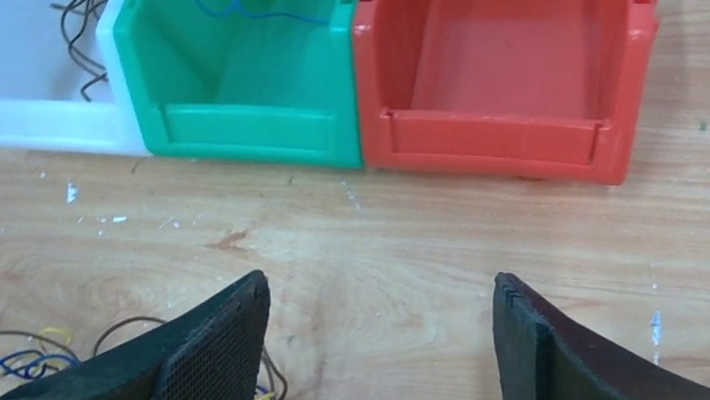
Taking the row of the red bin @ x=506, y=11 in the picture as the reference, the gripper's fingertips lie below it.
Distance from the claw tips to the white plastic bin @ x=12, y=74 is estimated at 32 centimeters.
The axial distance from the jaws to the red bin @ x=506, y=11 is 22 centimeters.
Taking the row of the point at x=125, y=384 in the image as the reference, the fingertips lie above it.
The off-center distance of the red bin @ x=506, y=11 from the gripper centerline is 6 centimeters to the right.
